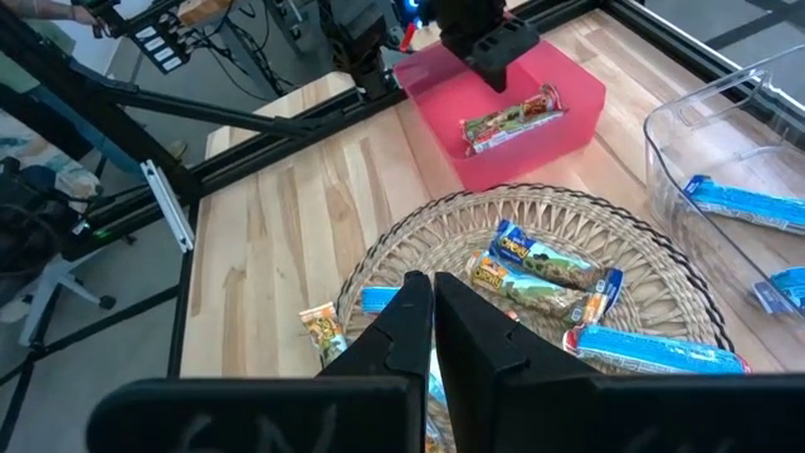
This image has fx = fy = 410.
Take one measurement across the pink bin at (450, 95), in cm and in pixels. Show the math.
Physical span ~ 20.7 cm
Edges: (431, 130), (577, 64)
Span in the image = sqrt((577 - 431)**2 + (130 - 64)**2) = 160 px
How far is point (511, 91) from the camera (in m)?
0.585
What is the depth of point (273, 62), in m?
2.581
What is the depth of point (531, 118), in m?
0.502
